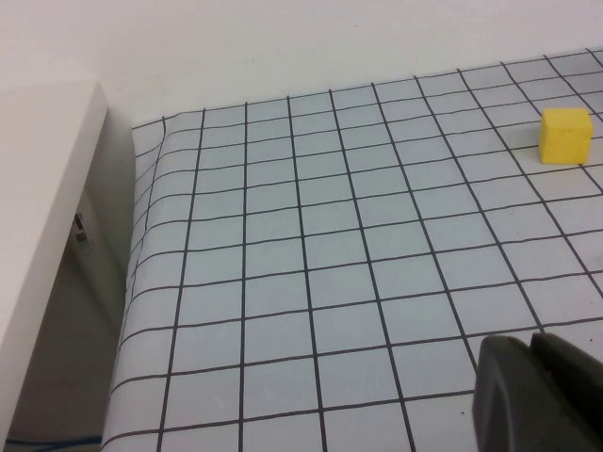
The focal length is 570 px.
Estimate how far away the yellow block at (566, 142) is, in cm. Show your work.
True size: about 5.3 cm
Endpoints: (566, 108), (566, 163)
Size in the image = 163 - 108 = 55 px
Distance = focal length * true size / size in the image = 570 * 5.3 / 55 = 54.9 cm
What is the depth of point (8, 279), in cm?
43.8
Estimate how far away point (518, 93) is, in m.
0.685
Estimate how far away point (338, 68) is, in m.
0.740
